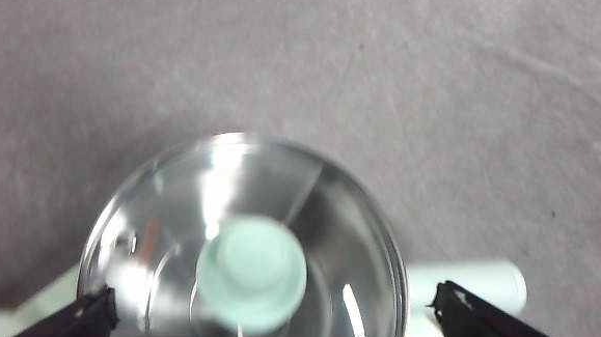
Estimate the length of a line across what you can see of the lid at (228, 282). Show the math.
True span ≈ 15.6 cm
Edge pixels: (79, 282), (404, 284)
Apparent span = √((404 - 79)² + (284 - 282)²) = 325 px
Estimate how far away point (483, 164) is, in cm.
44.9
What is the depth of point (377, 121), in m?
0.46
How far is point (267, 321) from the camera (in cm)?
20.2
